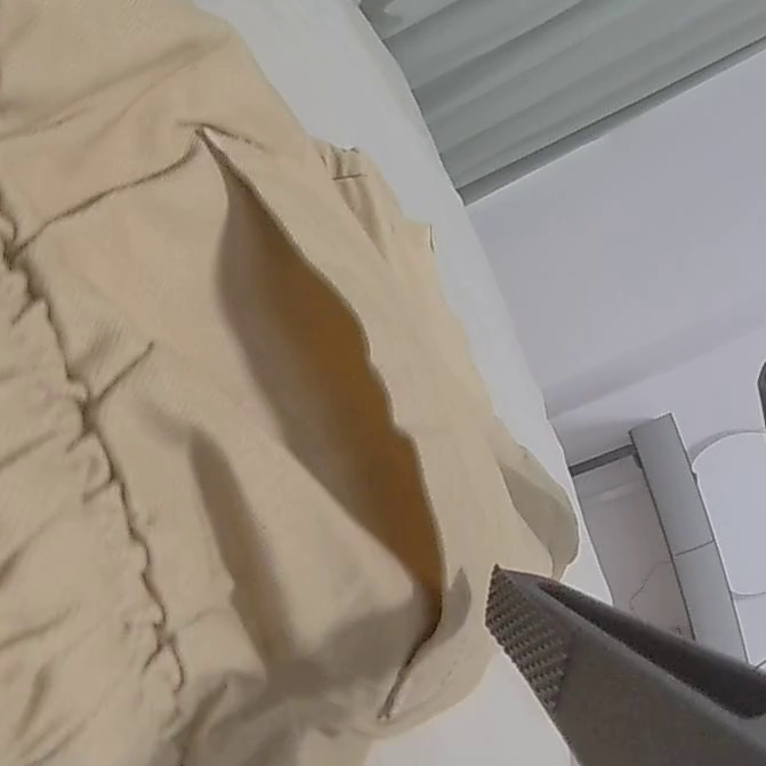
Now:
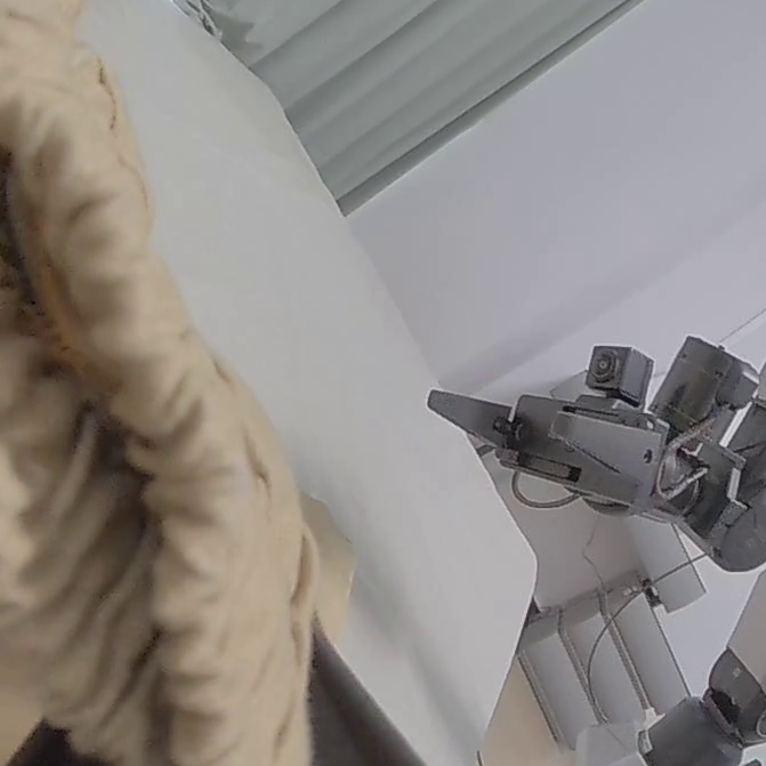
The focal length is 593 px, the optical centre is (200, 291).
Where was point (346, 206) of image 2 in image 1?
[465, 198]
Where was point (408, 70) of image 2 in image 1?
[543, 69]
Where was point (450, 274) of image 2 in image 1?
[552, 290]
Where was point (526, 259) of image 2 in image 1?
[633, 287]
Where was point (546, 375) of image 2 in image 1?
[628, 411]
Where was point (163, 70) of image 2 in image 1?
[328, 12]
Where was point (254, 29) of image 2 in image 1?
out of view
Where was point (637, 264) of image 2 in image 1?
[744, 310]
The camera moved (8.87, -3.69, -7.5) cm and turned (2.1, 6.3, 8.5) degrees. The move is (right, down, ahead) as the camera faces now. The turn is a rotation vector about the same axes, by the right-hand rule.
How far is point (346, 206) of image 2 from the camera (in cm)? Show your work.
In image 1: (465, 198)
Lens distortion: too large to triangulate
Estimated depth ≈ 234.8 cm
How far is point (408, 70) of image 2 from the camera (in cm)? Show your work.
In image 1: (543, 69)
Lens distortion: too large to triangulate
Estimated depth ≈ 183.7 cm
